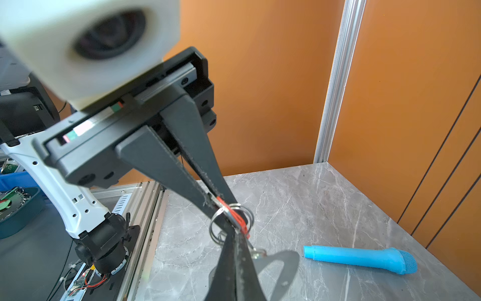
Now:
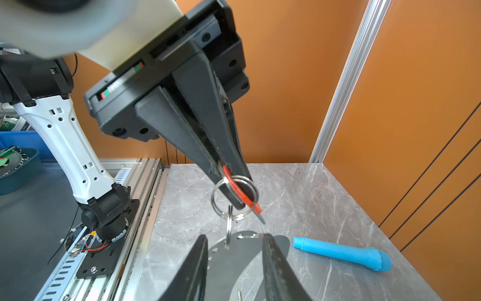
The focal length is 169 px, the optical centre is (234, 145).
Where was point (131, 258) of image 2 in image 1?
[133, 290]
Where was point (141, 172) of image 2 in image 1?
[141, 197]
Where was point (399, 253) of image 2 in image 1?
[425, 250]
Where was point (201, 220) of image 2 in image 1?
[203, 239]
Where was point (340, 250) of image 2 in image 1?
[357, 255]
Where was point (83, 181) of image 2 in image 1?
[73, 215]
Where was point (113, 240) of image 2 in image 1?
[112, 272]
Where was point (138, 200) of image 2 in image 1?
[139, 226]
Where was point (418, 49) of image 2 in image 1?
[405, 30]
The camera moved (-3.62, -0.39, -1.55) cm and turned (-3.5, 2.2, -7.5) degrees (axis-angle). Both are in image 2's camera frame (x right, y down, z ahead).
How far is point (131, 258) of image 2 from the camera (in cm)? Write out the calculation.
In image 1: (133, 290)
Lens distortion: small, but non-square pixels can throw off triangulation
Depth ≈ 41.5 cm
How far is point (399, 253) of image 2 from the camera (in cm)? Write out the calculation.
In image 1: (425, 250)
Lens distortion: small, but non-square pixels can throw off triangulation
Depth ≈ 48.3 cm
